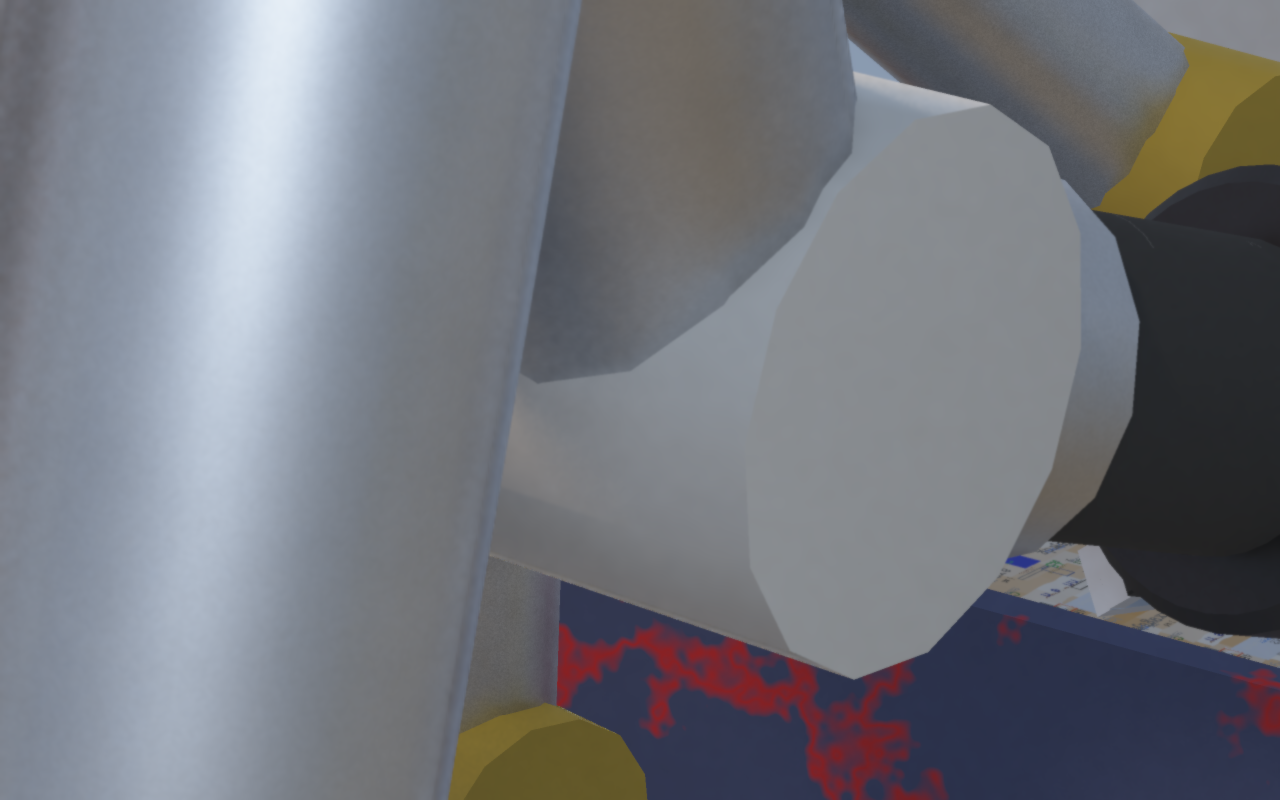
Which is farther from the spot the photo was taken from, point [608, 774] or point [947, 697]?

point [947, 697]

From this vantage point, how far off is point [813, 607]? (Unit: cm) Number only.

62.0

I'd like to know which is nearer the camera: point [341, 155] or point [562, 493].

point [341, 155]

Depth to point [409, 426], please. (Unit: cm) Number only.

47.4

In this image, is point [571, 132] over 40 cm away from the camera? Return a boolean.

true

